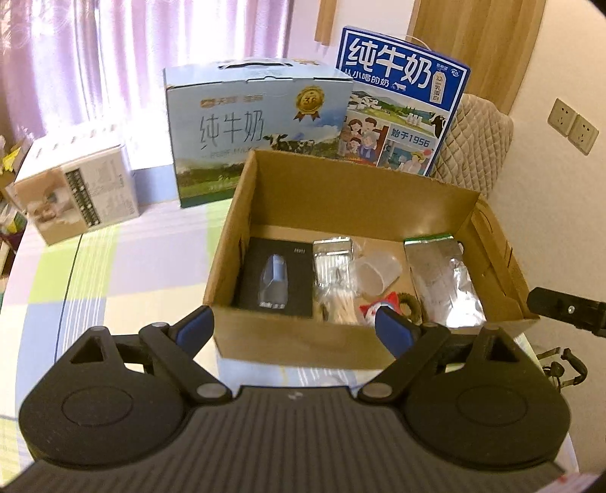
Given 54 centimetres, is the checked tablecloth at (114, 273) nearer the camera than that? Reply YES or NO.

YES

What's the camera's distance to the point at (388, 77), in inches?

15.8 inches

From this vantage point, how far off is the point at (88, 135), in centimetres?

31.7 centimetres

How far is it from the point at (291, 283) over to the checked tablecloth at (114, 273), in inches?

9.7 inches

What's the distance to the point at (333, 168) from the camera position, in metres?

0.344 metres

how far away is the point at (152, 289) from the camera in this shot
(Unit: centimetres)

32.8 centimetres

